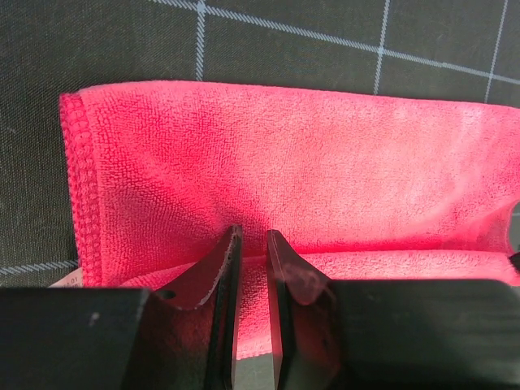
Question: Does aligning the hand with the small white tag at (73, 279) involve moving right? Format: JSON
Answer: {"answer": false}

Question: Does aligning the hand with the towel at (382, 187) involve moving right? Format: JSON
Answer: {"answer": true}

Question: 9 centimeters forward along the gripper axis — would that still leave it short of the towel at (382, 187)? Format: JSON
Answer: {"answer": false}

